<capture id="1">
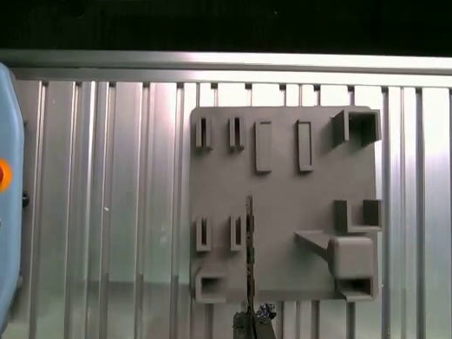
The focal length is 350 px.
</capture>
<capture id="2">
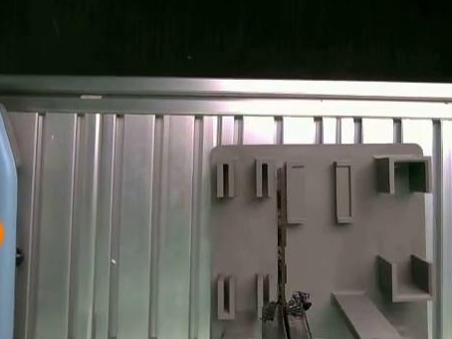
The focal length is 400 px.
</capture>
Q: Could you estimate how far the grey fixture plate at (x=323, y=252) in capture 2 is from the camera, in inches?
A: 14.8 in
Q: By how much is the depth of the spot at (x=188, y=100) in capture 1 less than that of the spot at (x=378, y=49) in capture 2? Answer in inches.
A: 28.4 in
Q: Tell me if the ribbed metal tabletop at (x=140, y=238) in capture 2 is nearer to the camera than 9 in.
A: no
